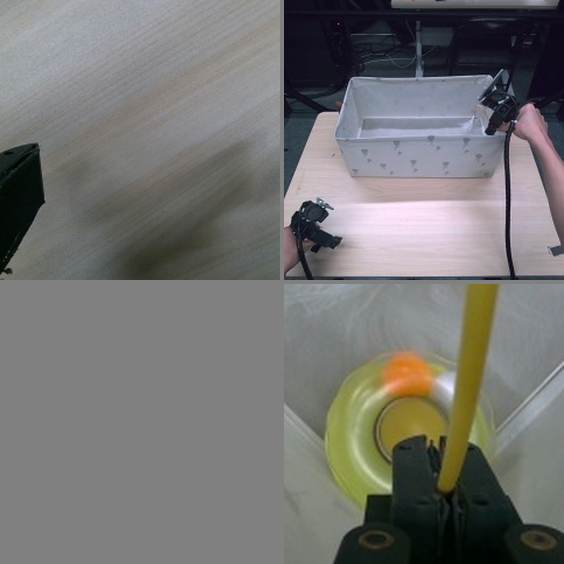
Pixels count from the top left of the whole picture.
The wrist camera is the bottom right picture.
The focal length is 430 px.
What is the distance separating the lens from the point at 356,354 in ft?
0.87

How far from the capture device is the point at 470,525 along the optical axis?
3.15 inches

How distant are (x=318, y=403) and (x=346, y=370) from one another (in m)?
0.03

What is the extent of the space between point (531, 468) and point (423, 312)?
119mm

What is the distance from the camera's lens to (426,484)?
0.09 m

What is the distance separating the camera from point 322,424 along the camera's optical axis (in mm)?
264

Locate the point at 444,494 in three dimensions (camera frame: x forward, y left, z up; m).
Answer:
(0.091, -0.004, -0.015)

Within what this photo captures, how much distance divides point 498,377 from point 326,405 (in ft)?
0.35

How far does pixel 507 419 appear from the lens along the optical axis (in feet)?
0.88

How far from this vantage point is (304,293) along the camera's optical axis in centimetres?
26.2

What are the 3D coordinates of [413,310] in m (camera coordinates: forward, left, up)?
(0.265, 0.007, 0.069)

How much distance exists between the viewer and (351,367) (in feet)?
0.87

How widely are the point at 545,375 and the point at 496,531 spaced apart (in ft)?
0.67

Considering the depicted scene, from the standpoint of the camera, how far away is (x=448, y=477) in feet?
0.29

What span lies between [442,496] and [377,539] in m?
0.02

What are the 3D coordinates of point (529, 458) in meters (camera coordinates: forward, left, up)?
(0.219, -0.053, -0.018)

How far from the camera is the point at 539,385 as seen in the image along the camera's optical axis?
0.883 feet

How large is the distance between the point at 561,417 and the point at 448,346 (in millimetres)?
80

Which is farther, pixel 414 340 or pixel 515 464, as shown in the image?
pixel 414 340
